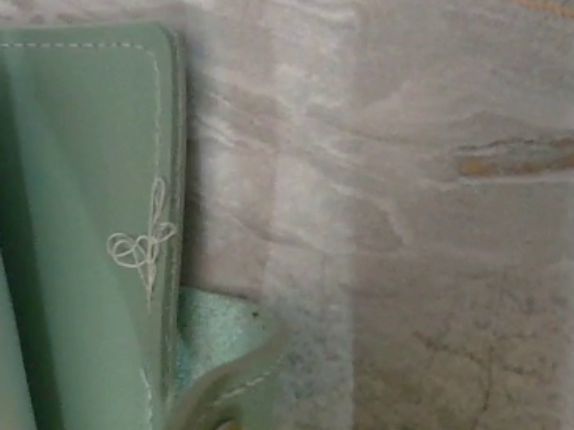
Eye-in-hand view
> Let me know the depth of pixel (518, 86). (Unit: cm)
8.0 cm
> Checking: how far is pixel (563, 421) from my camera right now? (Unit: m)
0.082 m
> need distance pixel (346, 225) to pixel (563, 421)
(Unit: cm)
4.0 cm
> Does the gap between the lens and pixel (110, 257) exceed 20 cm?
no
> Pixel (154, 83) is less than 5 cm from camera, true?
no
